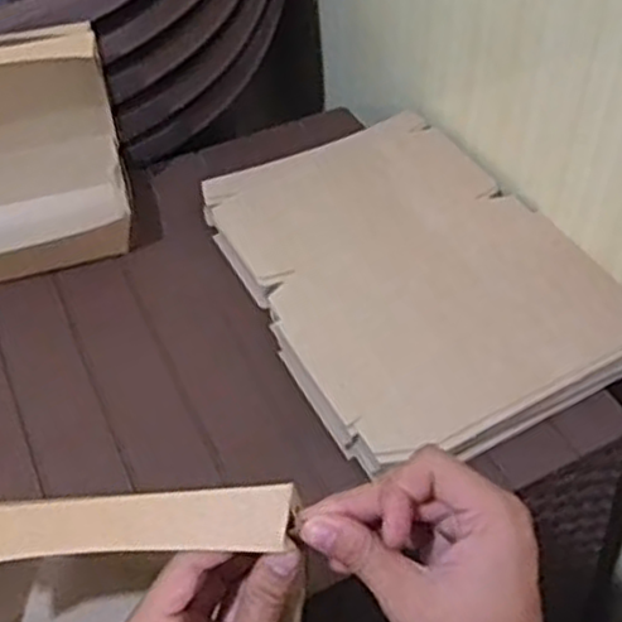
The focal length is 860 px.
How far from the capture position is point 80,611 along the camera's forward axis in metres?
0.54

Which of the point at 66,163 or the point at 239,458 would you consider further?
the point at 66,163

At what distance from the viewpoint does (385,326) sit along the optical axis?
2.171 ft

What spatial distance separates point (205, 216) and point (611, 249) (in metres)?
0.35

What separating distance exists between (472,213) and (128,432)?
13.44 inches

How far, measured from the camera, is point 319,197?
77.0cm

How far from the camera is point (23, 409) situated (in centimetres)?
64.3

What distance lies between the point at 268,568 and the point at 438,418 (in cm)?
22.2

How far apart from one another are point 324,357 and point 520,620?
277mm

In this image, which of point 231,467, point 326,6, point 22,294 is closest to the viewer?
point 231,467

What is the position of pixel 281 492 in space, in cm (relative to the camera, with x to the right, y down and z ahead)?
(-1.4, 8.5, 42.0)

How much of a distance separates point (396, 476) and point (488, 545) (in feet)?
0.17

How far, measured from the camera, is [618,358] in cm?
64.0

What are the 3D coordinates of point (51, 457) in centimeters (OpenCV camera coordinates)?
(-18.0, 9.9, 61.3)

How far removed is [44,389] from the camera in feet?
2.15

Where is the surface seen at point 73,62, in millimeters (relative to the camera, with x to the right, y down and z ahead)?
(-197, -206, 694)

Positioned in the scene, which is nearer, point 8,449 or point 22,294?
point 8,449

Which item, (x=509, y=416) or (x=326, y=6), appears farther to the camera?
(x=326, y=6)

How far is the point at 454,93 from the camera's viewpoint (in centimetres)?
78.0

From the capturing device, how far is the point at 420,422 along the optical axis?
606mm

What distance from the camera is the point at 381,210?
75.7cm

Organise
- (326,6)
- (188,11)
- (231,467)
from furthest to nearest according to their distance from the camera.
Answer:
(326,6)
(188,11)
(231,467)

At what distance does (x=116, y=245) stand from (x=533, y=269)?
0.35 m
